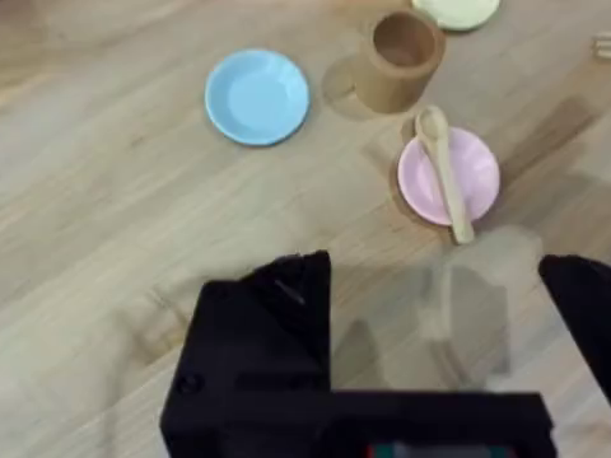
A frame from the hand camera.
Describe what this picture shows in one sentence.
A black gripper is held above a wooden surface with a blue plate, a pink plate with a wooden spoon across it, a wooden cup, and a partly visible pale yellow-green dish.
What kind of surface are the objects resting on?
They are resting on a light wood-grain surface.
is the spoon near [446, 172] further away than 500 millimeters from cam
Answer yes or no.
No.
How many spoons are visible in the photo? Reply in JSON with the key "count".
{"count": 1}
